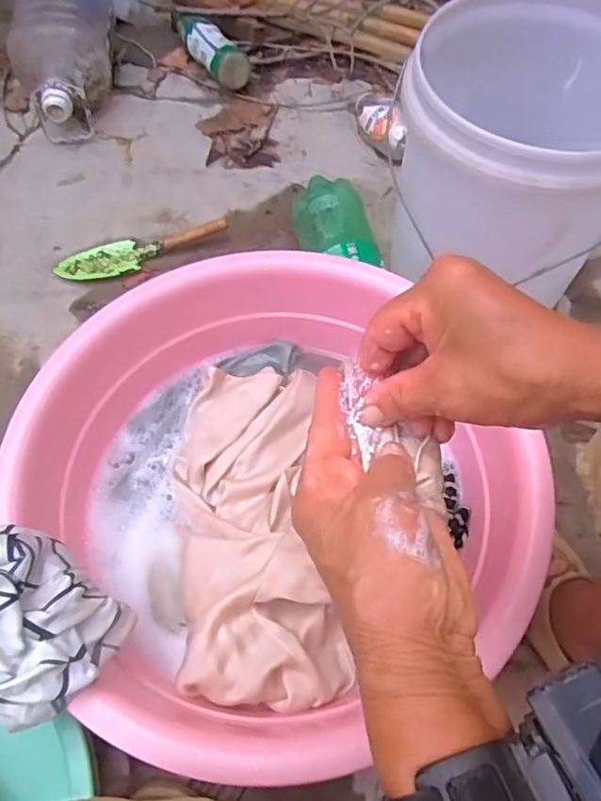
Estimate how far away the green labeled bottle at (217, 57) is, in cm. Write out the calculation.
Opposite edges: (176, 13), (247, 83)
Actual size: about 18.6 cm
Size in pixels = sqrt((247 - 176)^2 + (83 - 13)^2) = 100 px
Focal length: about 580 px
Distance = focal length * actual size / size in pixels = 580 * 18.6 / 100 = 107.9 cm
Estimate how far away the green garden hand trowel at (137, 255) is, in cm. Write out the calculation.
Opposite edges: (52, 270), (227, 226)
Actual size: about 27.5 cm
Size in pixels = sqrt((227 - 52)^2 + (270 - 226)^2) = 180 px
Distance = focal length * actual size / size in pixels = 580 * 27.5 / 180 = 88.6 cm
